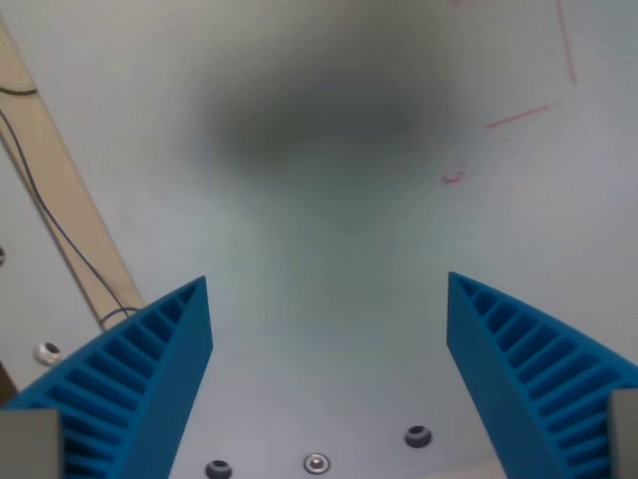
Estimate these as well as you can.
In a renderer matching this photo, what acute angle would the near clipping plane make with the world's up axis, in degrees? Around 70 deg
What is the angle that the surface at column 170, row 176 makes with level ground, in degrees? Around 0 deg
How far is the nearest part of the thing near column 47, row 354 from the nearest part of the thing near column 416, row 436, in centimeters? Around 22.0 cm
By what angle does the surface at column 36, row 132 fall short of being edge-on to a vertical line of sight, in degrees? Around 89 deg
